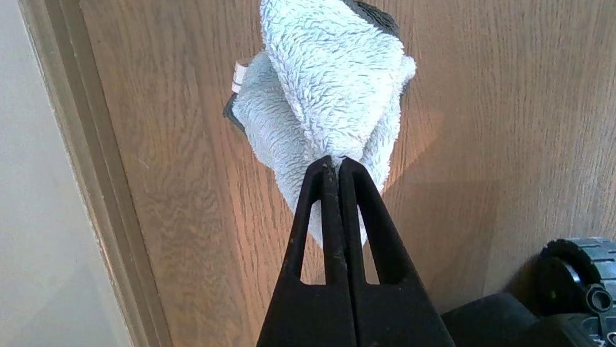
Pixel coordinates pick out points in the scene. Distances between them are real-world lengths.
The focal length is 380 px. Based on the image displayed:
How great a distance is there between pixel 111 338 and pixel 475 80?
0.55 m

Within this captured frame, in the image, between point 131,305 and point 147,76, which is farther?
point 131,305

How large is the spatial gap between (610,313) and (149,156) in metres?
0.54

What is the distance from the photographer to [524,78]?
45.1cm

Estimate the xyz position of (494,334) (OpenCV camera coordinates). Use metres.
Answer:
(0.216, 0.186, 0.428)

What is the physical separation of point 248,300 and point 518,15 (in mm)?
516

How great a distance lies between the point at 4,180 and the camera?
1.035ft

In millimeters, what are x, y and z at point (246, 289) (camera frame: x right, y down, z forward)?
(-95, 177, 564)

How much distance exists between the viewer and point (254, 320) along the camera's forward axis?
58.7 centimetres

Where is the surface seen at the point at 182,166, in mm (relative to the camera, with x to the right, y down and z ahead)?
(-164, -8, 489)

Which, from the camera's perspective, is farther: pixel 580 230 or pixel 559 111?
pixel 580 230

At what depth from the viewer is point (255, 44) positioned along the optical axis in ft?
1.43

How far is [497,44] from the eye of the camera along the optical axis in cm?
43.7

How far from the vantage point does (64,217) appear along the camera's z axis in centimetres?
38.9

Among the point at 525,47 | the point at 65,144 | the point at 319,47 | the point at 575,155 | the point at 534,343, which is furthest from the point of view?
the point at 575,155

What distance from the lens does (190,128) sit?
1.542ft

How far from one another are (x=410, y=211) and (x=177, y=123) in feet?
1.08

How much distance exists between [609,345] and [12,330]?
54.1cm

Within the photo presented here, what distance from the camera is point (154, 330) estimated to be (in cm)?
54.7

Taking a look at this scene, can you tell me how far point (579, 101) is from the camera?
46.0 centimetres

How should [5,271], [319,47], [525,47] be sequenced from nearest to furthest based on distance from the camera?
1. [319,47]
2. [5,271]
3. [525,47]

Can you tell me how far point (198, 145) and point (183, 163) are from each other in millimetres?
33

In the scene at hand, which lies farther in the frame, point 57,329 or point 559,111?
point 559,111
